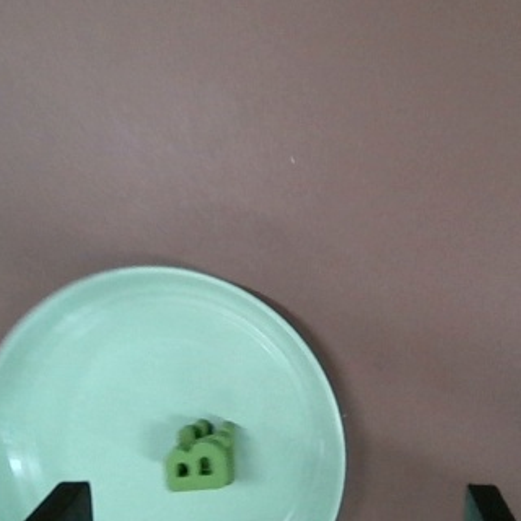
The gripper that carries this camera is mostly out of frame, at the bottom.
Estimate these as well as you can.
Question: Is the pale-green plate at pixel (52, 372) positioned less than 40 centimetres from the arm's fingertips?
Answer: yes

